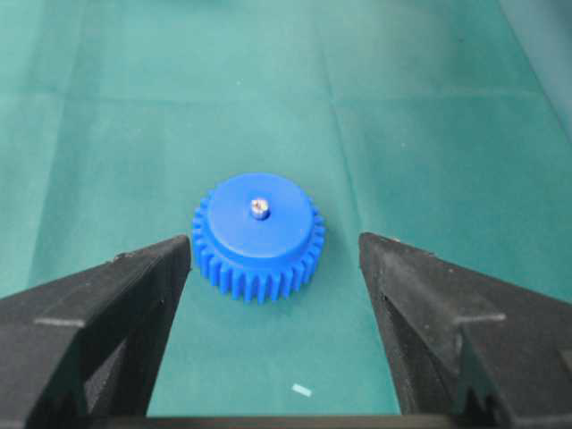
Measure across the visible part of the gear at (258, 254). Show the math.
Real size ≈ 9.4 cm
Edge pixels: (258, 172), (258, 301)
Size in the image = 301 - 172 = 129 px
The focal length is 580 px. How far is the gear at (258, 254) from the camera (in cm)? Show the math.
Depth = focal length × real size / size in the image = 580 × 9.4 / 129 = 42.3 cm
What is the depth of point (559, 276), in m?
0.434
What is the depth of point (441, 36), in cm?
61.0
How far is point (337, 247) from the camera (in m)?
0.432
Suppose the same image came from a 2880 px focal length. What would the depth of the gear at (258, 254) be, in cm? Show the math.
Depth = focal length × real size / size in the image = 2880 × 9.4 / 129 = 209.9 cm
